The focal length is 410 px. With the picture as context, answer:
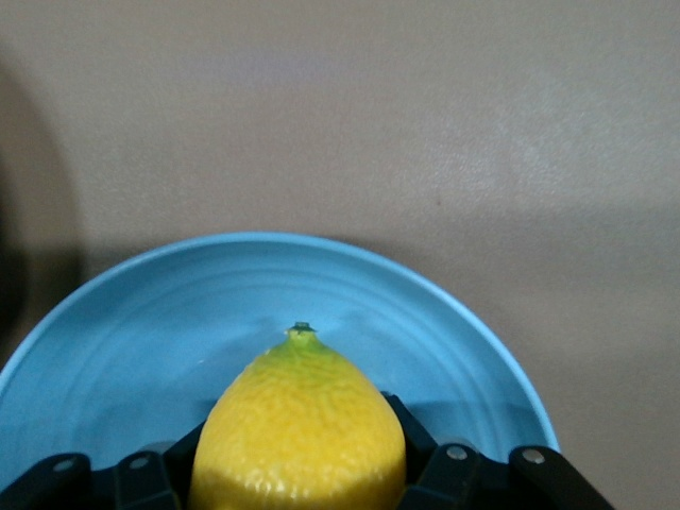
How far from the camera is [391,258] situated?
154 mm

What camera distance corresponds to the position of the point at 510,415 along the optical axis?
137mm

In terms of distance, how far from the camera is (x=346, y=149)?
0.494ft

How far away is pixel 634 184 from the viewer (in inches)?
5.86

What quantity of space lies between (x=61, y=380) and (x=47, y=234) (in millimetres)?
56

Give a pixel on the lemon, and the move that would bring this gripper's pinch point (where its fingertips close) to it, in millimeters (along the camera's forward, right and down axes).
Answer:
[300, 431], offset (-66, 1, -18)

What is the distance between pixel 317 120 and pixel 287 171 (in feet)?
0.071

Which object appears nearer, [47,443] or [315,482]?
[315,482]

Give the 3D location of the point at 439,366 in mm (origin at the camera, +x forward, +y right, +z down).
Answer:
(145, 34, 38)

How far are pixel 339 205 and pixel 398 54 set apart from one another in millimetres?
58

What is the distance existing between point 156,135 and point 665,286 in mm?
198

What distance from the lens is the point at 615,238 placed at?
5.94 inches

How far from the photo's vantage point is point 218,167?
0.152 metres

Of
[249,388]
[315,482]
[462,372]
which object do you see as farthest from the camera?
[462,372]

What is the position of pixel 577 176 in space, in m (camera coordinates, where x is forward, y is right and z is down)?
(0.149, 0.086, -0.029)

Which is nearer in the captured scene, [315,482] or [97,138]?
[315,482]

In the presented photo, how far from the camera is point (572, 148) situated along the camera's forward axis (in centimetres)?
14.9

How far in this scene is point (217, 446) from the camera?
0.328 feet
